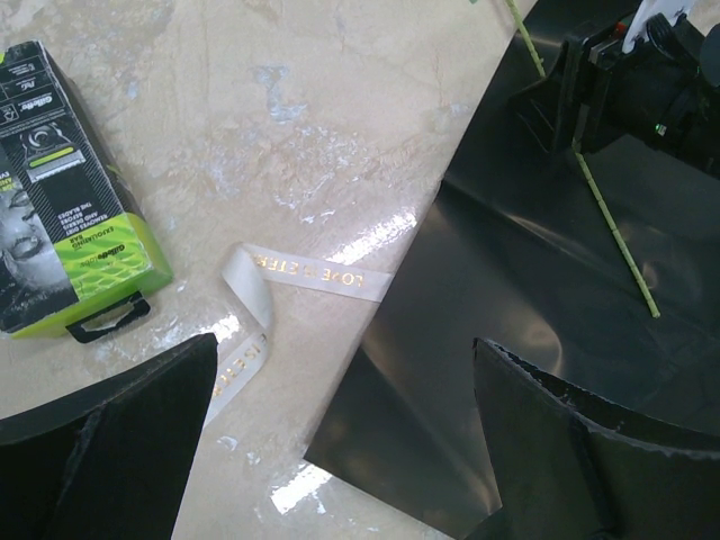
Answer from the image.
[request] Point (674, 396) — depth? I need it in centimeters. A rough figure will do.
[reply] Roughly 39 centimeters.
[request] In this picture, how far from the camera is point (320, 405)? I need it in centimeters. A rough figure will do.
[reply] 35 centimeters from the camera.
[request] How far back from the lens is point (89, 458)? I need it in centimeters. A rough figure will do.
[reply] Maybe 8 centimeters.
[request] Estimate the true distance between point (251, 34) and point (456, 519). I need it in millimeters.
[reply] That's roughly 441 millimeters.
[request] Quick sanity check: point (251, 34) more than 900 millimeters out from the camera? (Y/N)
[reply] N
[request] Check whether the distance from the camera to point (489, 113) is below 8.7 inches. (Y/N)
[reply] N
